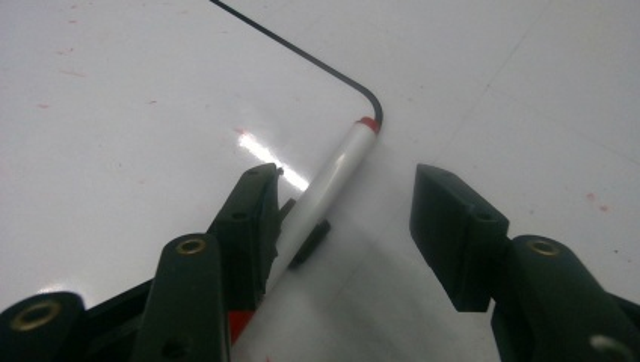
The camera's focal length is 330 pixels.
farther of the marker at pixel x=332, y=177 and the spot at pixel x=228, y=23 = the spot at pixel x=228, y=23
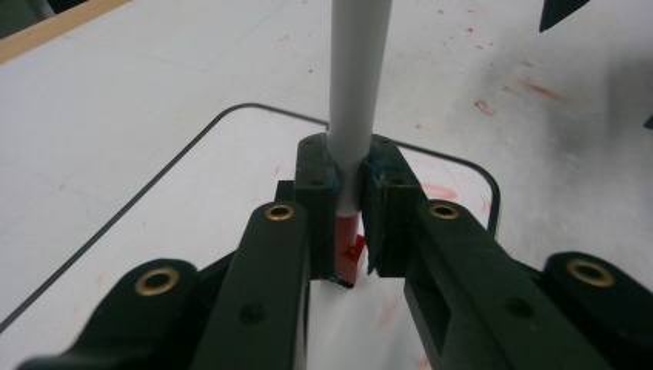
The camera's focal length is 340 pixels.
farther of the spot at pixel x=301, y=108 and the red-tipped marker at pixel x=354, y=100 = the spot at pixel x=301, y=108
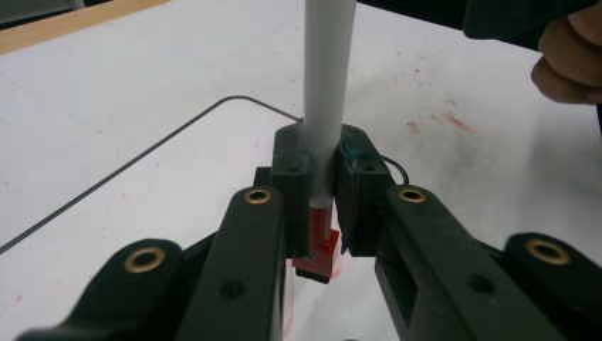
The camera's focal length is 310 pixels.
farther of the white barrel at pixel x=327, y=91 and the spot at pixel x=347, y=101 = the spot at pixel x=347, y=101
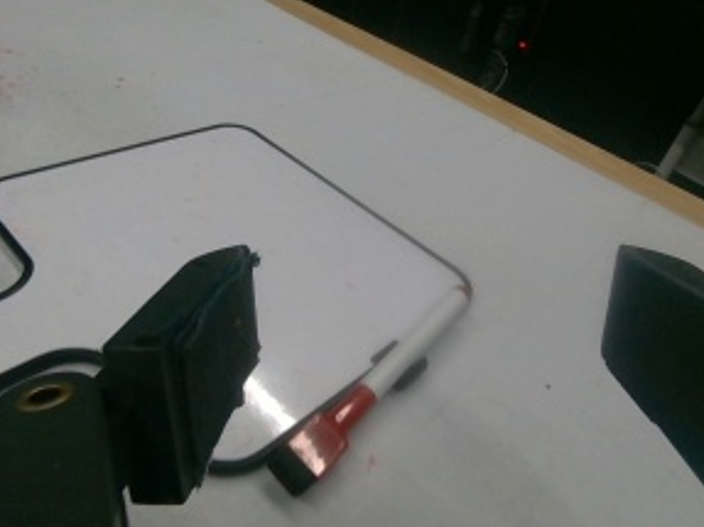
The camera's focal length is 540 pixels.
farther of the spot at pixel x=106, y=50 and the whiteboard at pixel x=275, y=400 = the spot at pixel x=106, y=50
